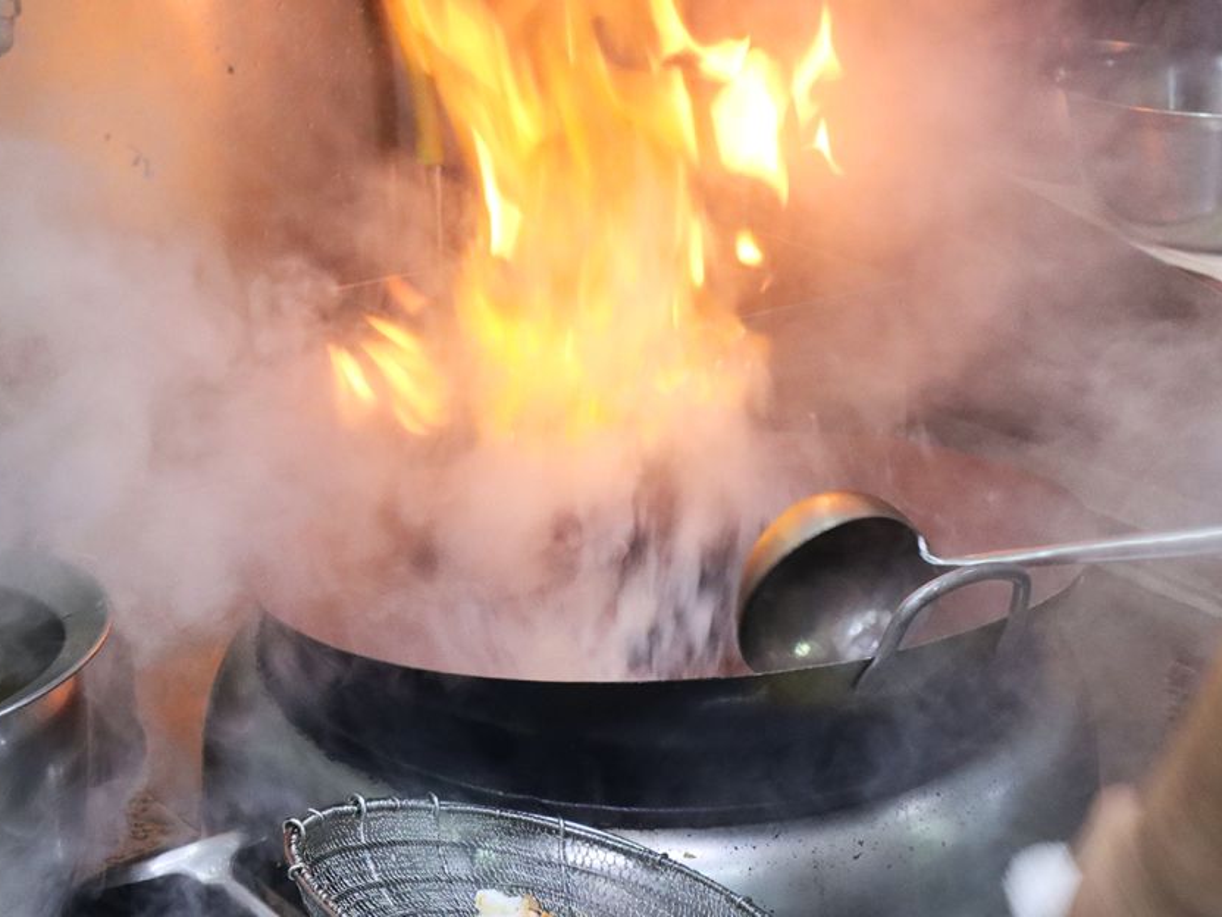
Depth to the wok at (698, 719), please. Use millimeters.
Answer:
941 millimeters.
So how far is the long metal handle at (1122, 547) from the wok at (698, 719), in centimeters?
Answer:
~24.3 centimeters
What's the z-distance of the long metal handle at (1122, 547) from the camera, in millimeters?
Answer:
977 millimeters.
